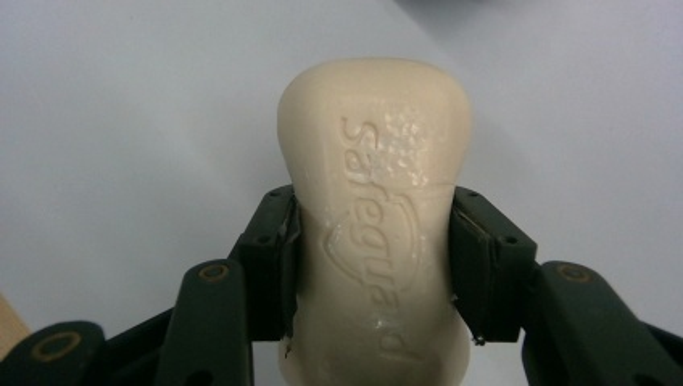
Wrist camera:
The point at x=258, y=89 closer than 14 centimeters to the lens?
A. No
B. Yes
A
Can you estimate how far the smooth cream soap bar located at x=374, y=200 is from the point at x=295, y=216, in centimetres?
2.0 centimeters
Say which is nearer to the lens: the smooth cream soap bar located at x=374, y=200 or the point at x=266, y=364.
A. the point at x=266, y=364
B. the smooth cream soap bar located at x=374, y=200
B
